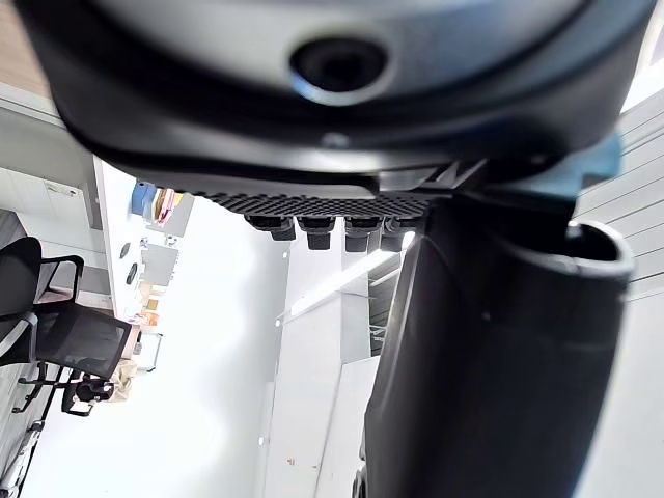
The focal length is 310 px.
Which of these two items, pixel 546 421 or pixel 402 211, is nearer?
pixel 546 421

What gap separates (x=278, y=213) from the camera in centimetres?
7.8

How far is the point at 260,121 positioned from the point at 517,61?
0.035m

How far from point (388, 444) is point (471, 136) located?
0.206 feet

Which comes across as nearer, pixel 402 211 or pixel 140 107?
pixel 140 107

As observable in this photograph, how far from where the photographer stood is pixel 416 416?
0.199 feet

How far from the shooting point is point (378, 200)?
0.064 m

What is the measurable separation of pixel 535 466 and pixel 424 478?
0.80 inches

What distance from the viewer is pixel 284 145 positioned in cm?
4.9

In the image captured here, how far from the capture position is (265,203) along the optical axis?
0.229 ft

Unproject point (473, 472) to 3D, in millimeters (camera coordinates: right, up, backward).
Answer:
(23, -37, -55)

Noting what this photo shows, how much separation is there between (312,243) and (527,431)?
0.105 m

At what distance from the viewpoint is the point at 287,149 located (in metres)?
0.050

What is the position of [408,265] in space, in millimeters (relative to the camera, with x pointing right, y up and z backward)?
(14, 0, -70)

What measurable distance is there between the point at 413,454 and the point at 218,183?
6.5 centimetres

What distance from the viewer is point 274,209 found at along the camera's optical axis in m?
0.074

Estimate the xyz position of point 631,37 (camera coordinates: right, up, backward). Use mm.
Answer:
(33, 27, -35)

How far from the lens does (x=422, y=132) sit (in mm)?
45

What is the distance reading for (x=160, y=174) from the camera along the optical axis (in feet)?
0.191

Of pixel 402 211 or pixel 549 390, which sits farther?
pixel 402 211

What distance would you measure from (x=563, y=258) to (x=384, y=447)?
0.172 feet
